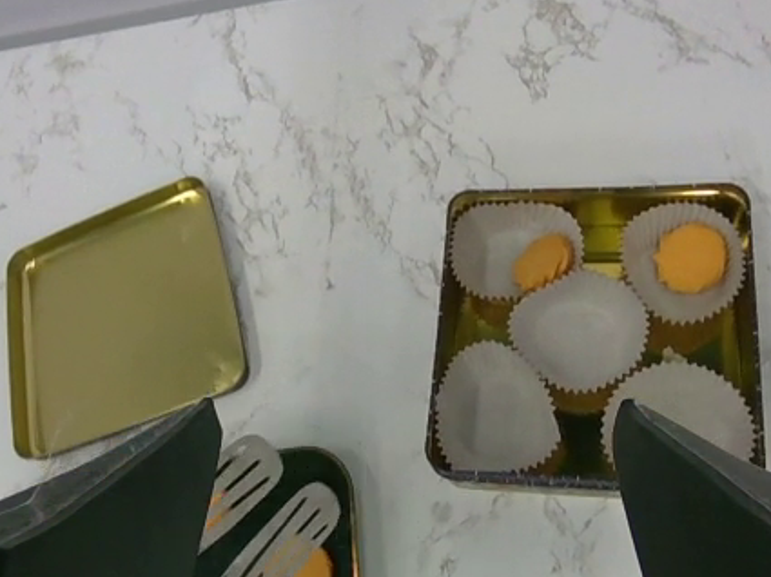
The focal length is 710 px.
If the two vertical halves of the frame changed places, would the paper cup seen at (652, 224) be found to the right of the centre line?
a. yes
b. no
b. no
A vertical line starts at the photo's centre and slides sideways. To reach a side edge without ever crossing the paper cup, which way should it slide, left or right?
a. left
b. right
a. left
